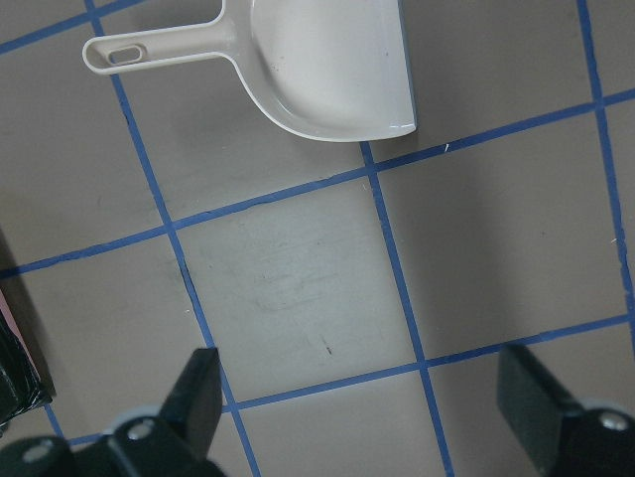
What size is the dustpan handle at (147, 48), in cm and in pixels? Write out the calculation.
Actual size ≈ 13.3 cm
Edges: (83, 59), (235, 34)
Apparent size = sqrt((235 - 83)^2 + (59 - 34)^2) = 154 px
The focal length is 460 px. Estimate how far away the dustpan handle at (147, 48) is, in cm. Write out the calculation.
Depth = focal length * actual size / apparent size = 460 * 13.3 / 154 = 39.7 cm
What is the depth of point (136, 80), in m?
0.499
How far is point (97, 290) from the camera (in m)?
0.556
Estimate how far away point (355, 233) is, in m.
0.517
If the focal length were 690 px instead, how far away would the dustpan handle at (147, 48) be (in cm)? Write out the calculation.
Depth = focal length * actual size / apparent size = 690 * 13.3 / 154 = 59.6 cm
